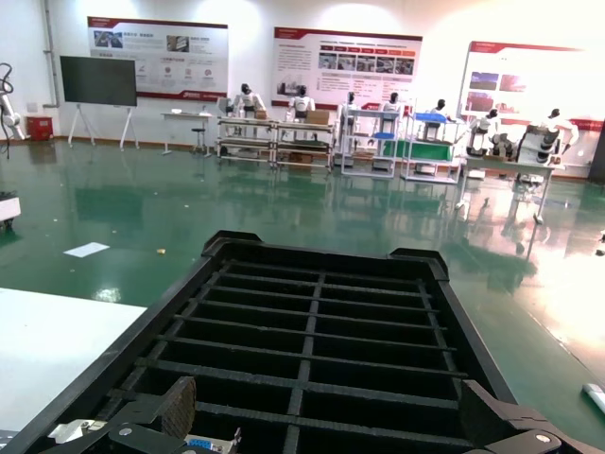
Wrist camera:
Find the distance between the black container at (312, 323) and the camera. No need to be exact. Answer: 41cm
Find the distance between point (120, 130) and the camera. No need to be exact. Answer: 653cm
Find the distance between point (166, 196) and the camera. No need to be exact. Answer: 412cm
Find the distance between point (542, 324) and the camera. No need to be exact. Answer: 222cm
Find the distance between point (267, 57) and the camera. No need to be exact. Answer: 604cm
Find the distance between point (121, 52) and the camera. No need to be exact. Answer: 629cm
